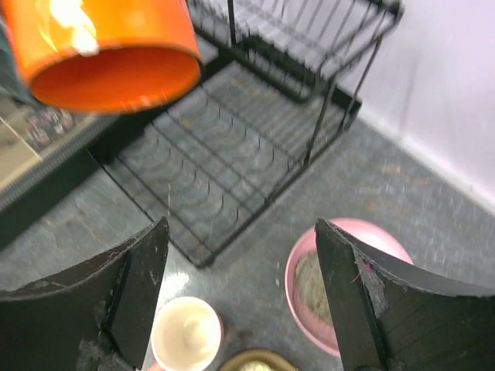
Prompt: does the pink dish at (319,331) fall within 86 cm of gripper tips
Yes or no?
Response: yes

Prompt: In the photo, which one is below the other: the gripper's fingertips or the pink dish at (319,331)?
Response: the pink dish at (319,331)

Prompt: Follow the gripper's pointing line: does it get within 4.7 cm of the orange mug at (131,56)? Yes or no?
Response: no

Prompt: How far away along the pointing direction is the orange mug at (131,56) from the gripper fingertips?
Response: 10.0 cm

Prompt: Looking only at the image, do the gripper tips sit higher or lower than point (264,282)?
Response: higher

